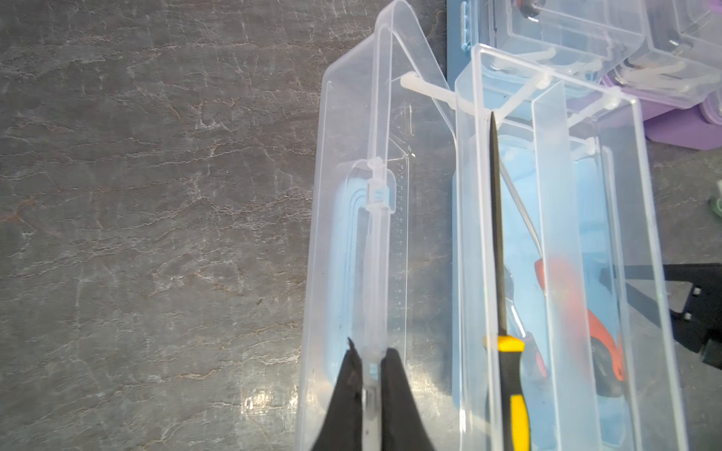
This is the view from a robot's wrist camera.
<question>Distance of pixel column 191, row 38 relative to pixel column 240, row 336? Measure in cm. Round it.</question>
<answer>31</answer>
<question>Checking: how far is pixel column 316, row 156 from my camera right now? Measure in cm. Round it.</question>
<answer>29</answer>
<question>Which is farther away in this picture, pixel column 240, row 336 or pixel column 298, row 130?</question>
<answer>pixel column 298, row 130</answer>
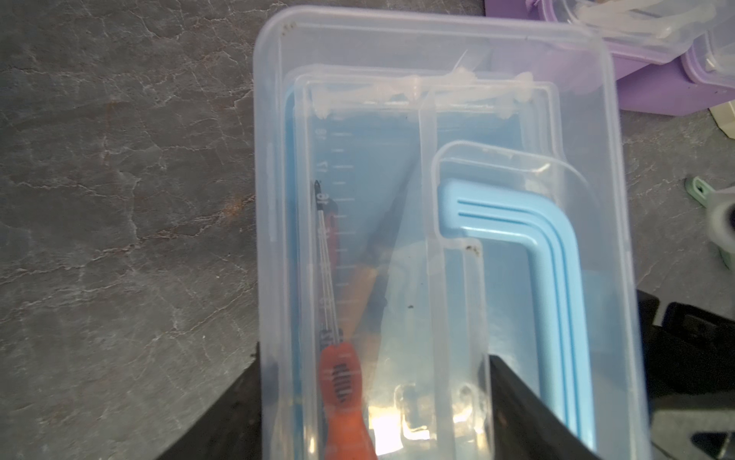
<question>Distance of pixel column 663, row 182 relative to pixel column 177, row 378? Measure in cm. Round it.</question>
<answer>54</answer>
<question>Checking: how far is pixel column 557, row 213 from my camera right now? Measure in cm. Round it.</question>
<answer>9</answer>
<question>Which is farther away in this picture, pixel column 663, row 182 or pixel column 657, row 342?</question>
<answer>pixel column 663, row 182</answer>
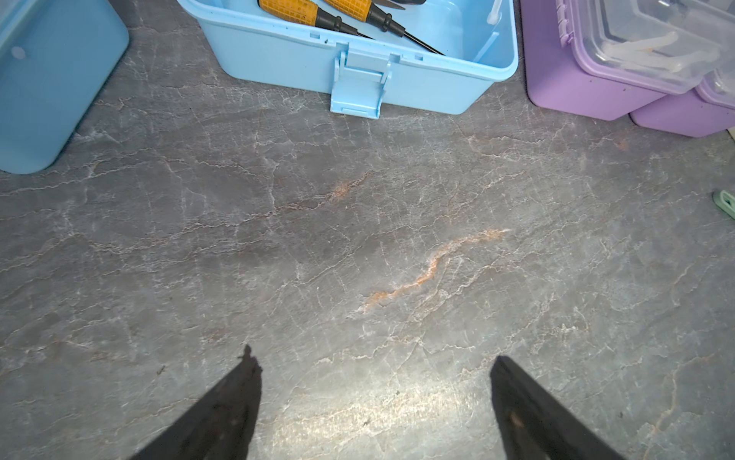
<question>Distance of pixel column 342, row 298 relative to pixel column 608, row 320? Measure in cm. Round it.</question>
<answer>30</answer>
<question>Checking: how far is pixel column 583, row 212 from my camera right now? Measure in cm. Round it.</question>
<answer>31</answer>
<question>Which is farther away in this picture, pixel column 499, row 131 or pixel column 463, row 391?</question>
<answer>pixel column 499, row 131</answer>
